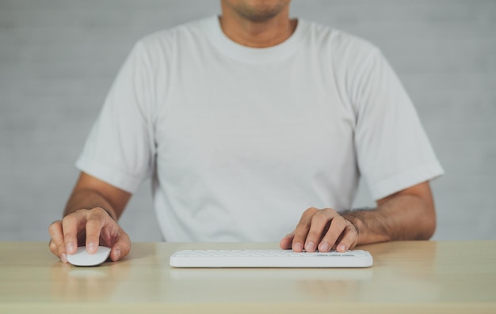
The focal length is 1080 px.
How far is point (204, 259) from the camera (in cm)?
139.6
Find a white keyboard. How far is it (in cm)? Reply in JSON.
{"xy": [269, 258], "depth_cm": 139.2}
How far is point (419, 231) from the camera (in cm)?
189.4
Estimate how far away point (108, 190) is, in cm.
195.3
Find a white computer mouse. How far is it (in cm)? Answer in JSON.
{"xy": [89, 257], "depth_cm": 142.9}
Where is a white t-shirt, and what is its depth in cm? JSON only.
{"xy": [254, 130], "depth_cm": 194.1}
